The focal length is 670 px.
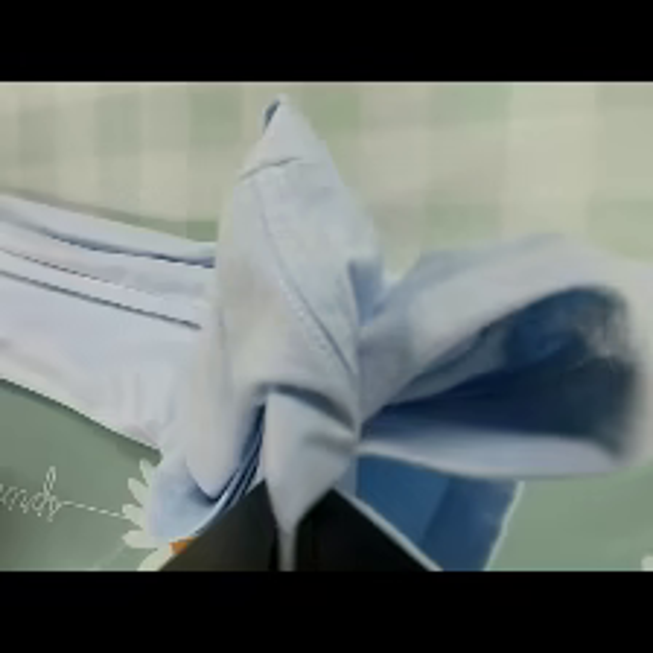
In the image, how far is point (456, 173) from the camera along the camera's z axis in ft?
1.117

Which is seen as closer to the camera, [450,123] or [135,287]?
[450,123]

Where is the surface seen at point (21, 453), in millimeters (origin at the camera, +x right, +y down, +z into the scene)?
(-205, 70, 524)

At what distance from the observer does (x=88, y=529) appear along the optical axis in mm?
495

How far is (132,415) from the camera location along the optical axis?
0.459 m

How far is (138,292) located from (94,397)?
85mm

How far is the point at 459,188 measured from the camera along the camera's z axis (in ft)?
1.115

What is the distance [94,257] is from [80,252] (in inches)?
0.58

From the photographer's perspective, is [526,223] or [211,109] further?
[211,109]

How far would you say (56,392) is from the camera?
1.617ft

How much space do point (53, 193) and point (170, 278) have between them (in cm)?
12.3

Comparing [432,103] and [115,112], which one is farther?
[115,112]

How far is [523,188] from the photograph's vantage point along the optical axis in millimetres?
325

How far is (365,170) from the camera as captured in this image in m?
0.365

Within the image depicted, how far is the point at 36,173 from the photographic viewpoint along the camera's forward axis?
19.29 inches

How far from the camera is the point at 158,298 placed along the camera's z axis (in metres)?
0.442

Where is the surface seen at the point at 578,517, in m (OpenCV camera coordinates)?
(0.142, 0.074, 0.323)

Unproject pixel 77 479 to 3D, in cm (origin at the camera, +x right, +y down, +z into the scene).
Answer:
(-15.3, 8.6, 49.7)

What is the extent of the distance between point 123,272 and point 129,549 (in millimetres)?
196

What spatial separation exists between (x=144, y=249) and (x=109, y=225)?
1.40 inches

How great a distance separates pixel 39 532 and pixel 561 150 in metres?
0.447
